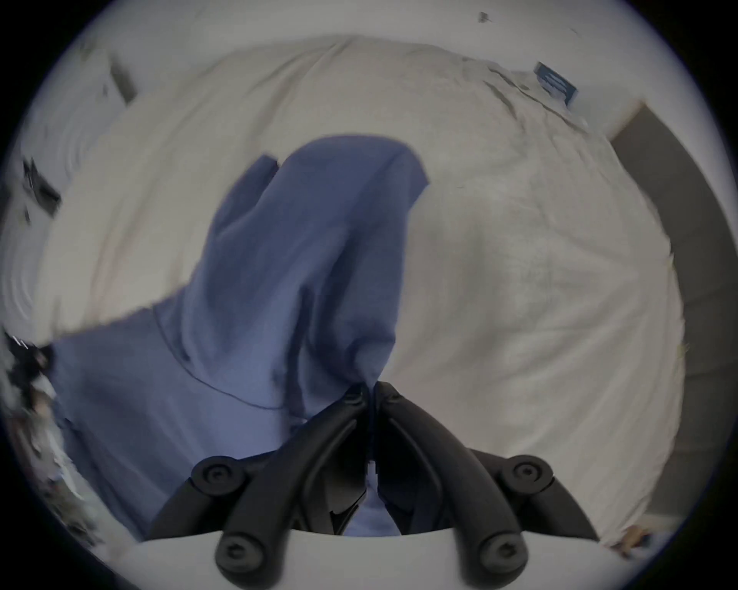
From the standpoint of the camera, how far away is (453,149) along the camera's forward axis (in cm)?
15.6

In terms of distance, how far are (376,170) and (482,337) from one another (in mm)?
127

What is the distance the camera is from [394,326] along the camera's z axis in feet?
0.363

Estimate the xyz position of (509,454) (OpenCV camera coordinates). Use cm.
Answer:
(9.2, 10.4, 9.8)

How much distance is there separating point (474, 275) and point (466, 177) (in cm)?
8.5

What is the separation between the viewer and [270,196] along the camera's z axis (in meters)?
0.118

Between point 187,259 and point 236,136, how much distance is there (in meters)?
0.128

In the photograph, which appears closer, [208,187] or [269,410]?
[269,410]

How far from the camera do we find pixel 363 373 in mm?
106

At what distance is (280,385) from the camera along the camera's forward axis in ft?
0.340

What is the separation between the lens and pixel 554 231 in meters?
0.140

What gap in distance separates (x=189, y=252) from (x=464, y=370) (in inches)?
7.60

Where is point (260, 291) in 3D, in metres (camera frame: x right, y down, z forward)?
(-0.060, -0.002, 0.111)

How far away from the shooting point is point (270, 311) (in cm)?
10.7

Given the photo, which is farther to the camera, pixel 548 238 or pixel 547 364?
pixel 548 238

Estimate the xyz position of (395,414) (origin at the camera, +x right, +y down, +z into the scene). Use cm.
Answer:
(1.0, 4.6, 7.7)

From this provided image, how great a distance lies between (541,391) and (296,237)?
187 millimetres

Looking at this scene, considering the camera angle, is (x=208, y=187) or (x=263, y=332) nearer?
(x=263, y=332)

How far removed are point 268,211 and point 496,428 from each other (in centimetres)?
19.3

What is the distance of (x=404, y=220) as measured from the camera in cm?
12.6

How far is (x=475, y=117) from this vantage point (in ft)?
0.591
